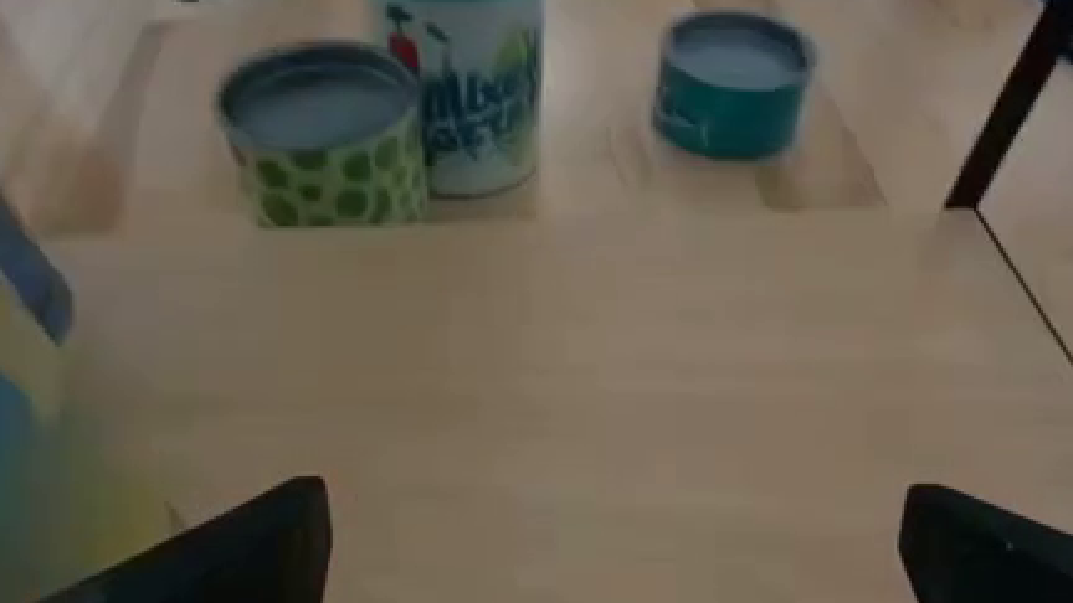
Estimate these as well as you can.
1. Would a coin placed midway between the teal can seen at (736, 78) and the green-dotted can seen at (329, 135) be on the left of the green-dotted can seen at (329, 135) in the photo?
No.
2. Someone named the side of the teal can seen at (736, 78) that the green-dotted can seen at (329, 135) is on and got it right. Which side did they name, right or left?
Left.
